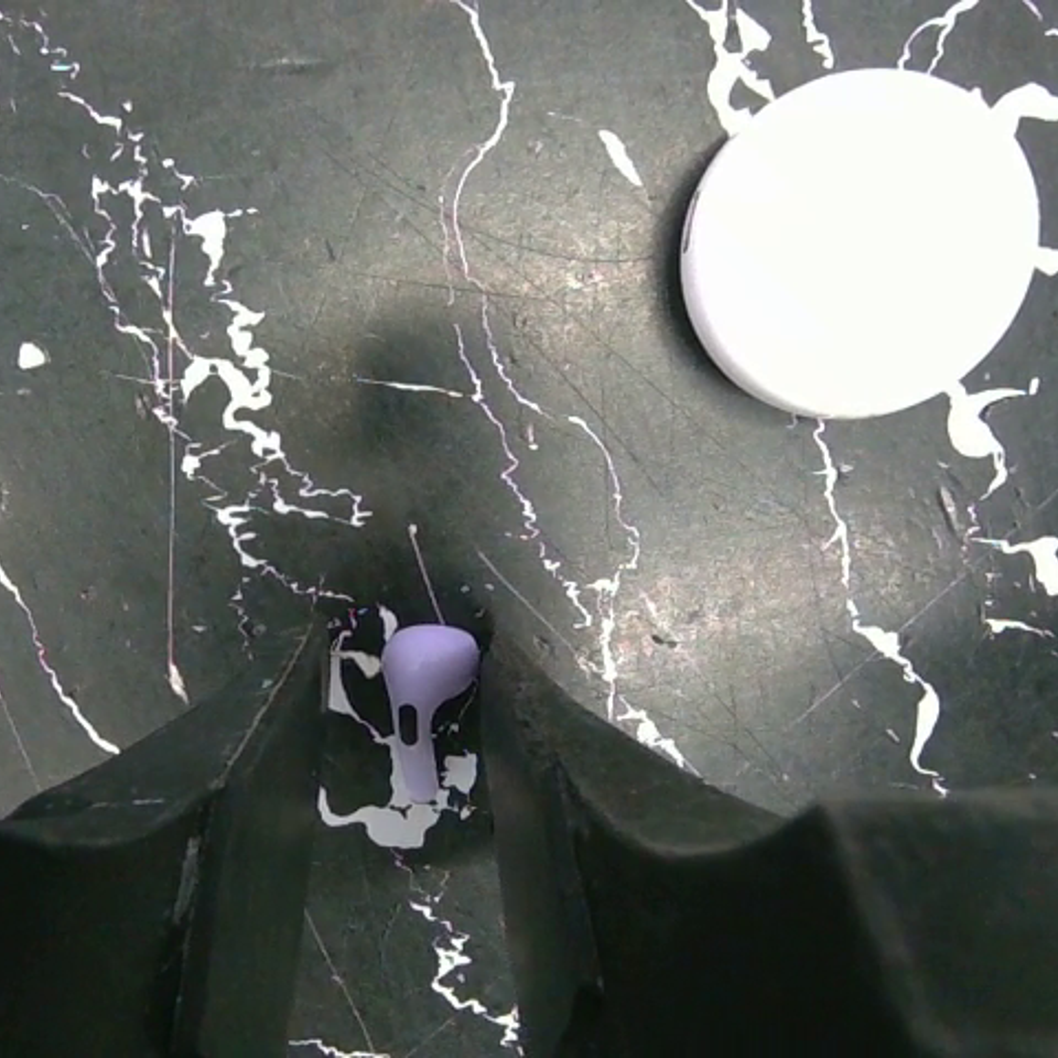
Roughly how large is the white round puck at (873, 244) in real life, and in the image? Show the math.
Actual span: about 4.9 cm
Edges: (684, 244), (1037, 244)
Span in pixels = 1037 - 684 = 353 px
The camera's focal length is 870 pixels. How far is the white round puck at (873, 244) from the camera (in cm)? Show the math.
Depth = focal length * actual span / span in pixels = 870 * 4.9 / 353 = 12.1 cm
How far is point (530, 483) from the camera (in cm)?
14.7
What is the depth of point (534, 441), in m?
0.14
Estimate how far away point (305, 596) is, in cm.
15.1
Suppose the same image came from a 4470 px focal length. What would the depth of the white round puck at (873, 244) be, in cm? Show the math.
Depth = focal length * actual span / span in pixels = 4470 * 4.9 / 353 = 62.0 cm
